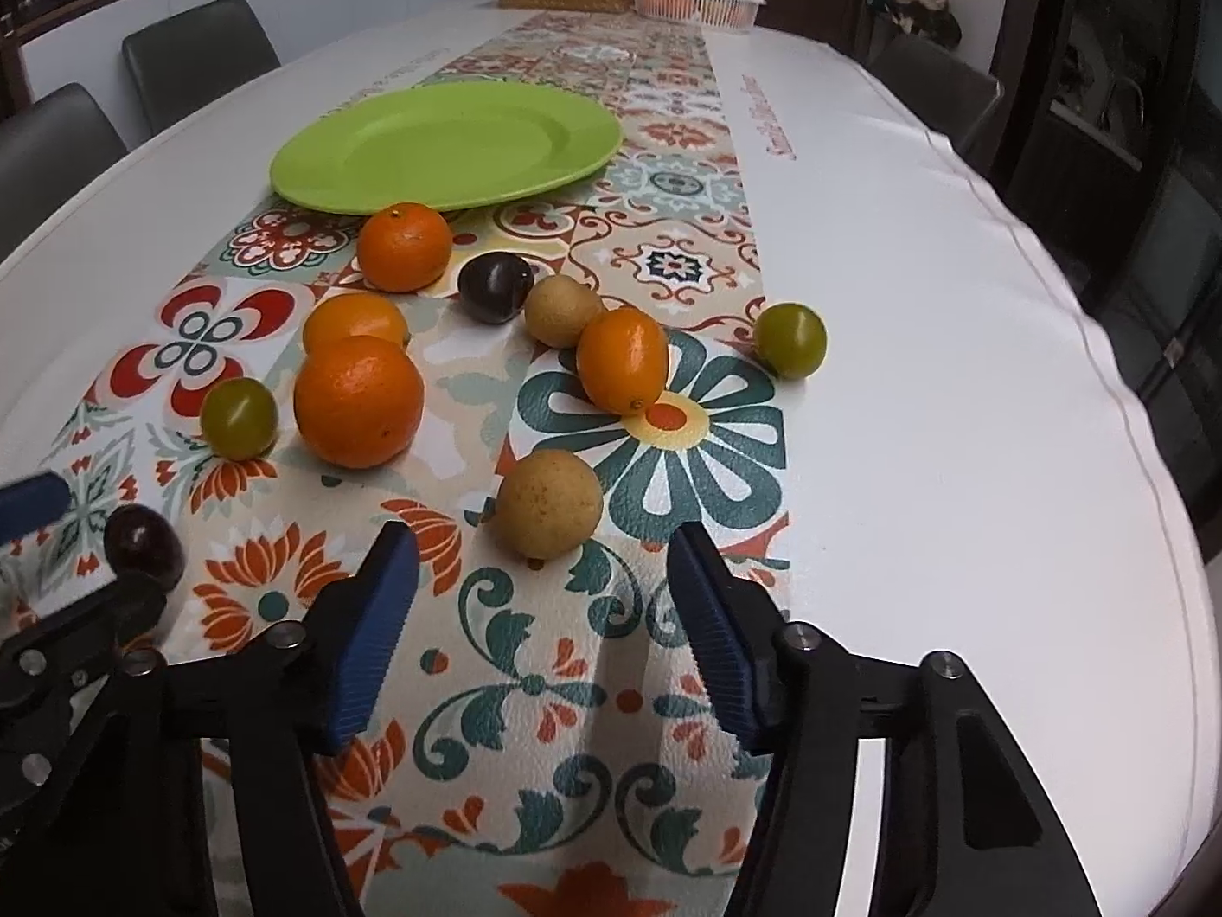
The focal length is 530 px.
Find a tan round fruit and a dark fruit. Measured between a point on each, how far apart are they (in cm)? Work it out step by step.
Tan round fruit: at (547, 512), depth ≈ 12.8 cm
Dark fruit: at (494, 282), depth ≈ 19.3 cm
Difference across the image ≈ 7.2 cm
Depth difference = 19.3 − 12.8 = 6.5 cm
Total distance = √(difference across the image² + depth difference²) = √(7.2² + 6.5²) = 9.7 cm
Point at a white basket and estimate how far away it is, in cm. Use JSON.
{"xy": [676, 1], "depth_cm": 76.6}
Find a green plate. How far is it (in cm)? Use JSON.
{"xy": [456, 145], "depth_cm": 31.6}
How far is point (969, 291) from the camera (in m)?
0.240
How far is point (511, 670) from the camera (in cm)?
11.9
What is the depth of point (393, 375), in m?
0.143
